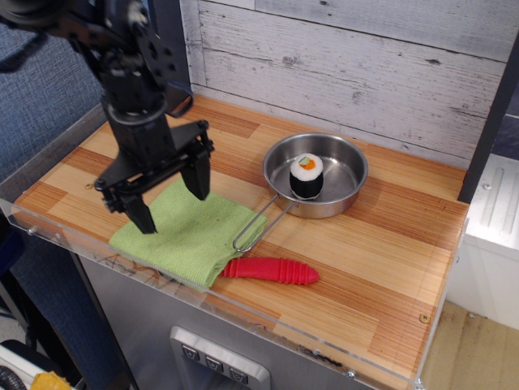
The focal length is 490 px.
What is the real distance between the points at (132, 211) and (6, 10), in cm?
18.4
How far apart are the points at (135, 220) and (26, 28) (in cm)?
16.9
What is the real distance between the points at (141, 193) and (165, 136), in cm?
5.0
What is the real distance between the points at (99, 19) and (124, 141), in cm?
12.6
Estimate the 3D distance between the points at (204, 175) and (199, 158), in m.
0.020
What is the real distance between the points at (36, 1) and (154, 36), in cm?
10.8
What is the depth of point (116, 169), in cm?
37.3
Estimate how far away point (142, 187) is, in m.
0.387
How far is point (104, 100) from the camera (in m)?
0.361
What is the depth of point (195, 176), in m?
0.416
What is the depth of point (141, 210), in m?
0.386
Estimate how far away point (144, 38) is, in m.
0.303
